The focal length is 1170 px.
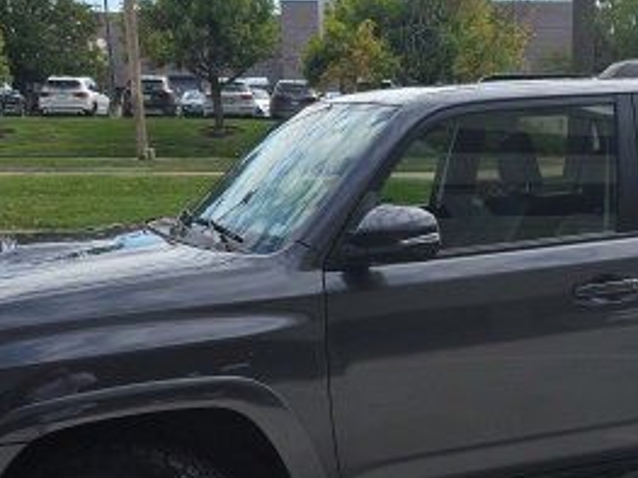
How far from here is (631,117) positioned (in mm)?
3983

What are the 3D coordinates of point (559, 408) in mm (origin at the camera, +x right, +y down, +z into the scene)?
(791, 557, 3769)

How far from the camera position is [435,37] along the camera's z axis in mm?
31728

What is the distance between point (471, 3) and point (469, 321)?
93.9 ft

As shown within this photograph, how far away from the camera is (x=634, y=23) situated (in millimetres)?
69764

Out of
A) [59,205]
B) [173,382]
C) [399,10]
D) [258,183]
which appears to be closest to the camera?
[173,382]

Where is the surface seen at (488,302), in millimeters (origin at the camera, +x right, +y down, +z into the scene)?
(536, 197, 3662)

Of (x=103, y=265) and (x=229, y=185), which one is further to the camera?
(x=229, y=185)

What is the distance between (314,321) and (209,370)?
0.34 m

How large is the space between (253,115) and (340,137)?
40.8 metres

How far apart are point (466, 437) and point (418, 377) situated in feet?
0.92

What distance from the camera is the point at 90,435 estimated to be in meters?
3.42

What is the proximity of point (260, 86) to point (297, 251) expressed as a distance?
4674 centimetres

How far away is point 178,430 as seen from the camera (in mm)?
3558

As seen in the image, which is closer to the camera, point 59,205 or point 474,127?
point 474,127

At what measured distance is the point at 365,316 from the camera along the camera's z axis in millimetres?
3529

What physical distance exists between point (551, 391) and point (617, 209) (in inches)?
26.5

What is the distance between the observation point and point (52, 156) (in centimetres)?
3065

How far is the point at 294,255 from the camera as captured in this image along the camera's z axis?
357 centimetres

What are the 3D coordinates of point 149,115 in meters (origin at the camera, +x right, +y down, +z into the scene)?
(-6.42, -4.65, 46.57)

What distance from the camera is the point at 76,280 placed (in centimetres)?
350

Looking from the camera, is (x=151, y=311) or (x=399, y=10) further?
(x=399, y=10)

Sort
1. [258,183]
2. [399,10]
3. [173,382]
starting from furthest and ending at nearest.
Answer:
1. [399,10]
2. [258,183]
3. [173,382]
